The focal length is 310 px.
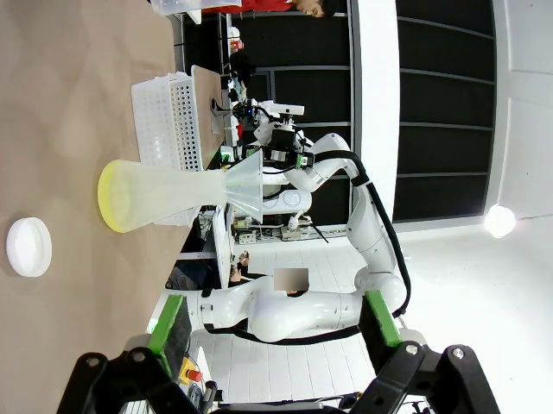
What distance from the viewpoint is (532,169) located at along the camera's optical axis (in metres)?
3.811

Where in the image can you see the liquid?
(105, 196)

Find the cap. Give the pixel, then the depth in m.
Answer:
(28, 247), 0.209 m

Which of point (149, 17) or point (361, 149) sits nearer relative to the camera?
point (149, 17)

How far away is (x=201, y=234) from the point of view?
91.26 inches

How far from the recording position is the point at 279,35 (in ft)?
12.535

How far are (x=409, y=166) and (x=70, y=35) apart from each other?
16.396 feet

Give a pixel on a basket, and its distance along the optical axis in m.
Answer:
(164, 122), 0.494 m

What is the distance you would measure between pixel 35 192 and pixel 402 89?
4.764 meters

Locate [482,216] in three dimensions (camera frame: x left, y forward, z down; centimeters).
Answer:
(-402.2, 514.4, 5.2)

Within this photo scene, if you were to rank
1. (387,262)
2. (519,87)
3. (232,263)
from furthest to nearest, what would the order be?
(519,87) → (232,263) → (387,262)

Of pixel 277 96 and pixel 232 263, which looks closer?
pixel 232 263

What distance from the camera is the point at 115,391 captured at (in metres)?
0.085

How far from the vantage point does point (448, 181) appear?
15.804ft

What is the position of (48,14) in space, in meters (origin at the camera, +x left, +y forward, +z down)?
(0.238, 0.216, -0.210)

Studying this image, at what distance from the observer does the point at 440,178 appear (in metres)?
4.779

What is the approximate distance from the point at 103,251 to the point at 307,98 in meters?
4.282

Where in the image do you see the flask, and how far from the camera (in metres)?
(164, 194), 0.379 metres

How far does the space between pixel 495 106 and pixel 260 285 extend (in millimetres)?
5651

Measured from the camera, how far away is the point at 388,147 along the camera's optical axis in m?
4.381

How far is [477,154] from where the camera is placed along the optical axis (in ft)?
15.310
